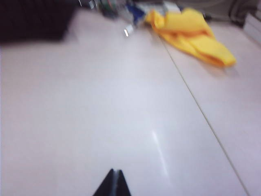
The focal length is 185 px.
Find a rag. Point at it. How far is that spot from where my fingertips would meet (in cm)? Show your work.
Where the fingertips would meet: pixel (115, 172), depth ≈ 9.5 cm
Rag: pixel (192, 36), depth ≈ 45.3 cm
Ahead = object depth - fingertip depth = 45.3 - 9.5 = 35.8 cm
Right of the fingertips ≈ 15.0 cm
Down from the fingertips ≈ -18.9 cm
Total distance = √(ahead² + right² + down²) = √(35.8² + 15.0² + (-18.9)²) = 43.2 cm
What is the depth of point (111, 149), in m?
0.230
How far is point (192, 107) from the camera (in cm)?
31.0
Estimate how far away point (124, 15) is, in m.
0.516
